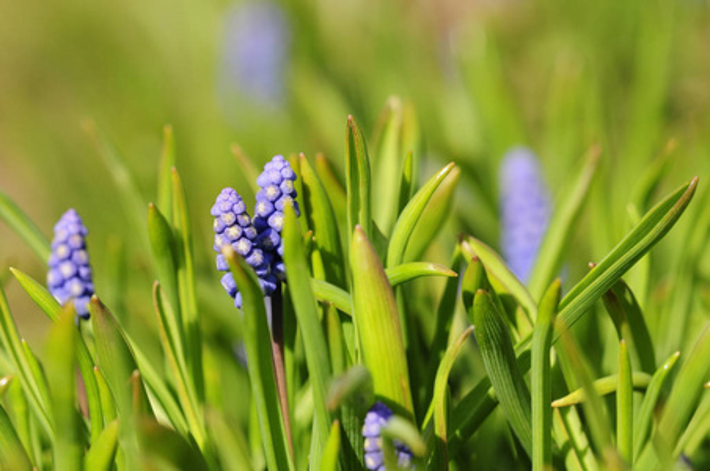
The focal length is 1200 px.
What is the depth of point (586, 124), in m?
0.568
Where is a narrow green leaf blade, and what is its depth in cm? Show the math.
Location: (308, 324)
Edges: (289, 204), (318, 465)
Span in pixels = sqrt((318 - 289)^2 + (465 - 204)^2) = 263 px
Real span: about 6.3 cm
Distance = focal length * real span / span in pixels = 1200 * 6.3 / 263 = 28.7 cm
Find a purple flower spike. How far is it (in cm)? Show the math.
Location: (522, 211)
Edges: (522, 148), (523, 281)
Span in pixels = sqrt((523 - 522)^2 + (281 - 148)^2) = 133 px
Real span: about 5.0 cm
Distance = focal length * real span / span in pixels = 1200 * 5.0 / 133 = 45.1 cm
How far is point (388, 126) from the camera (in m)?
0.426
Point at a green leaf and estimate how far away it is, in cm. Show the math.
Location: (187, 288)
Edges: (175, 168), (200, 401)
Span in pixels = sqrt((200 - 175)^2 + (401 - 168)^2) = 234 px
Real span: about 6.9 cm
Distance = focal length * real span / span in pixels = 1200 * 6.9 / 234 = 35.4 cm
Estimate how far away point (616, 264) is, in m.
0.309
